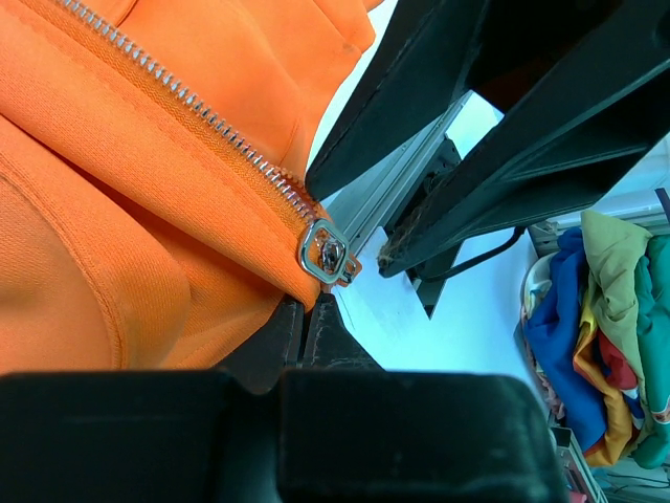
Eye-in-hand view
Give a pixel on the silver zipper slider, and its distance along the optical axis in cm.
<328, 255>, 13.7 centimetres

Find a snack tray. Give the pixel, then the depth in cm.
No snack tray in this image

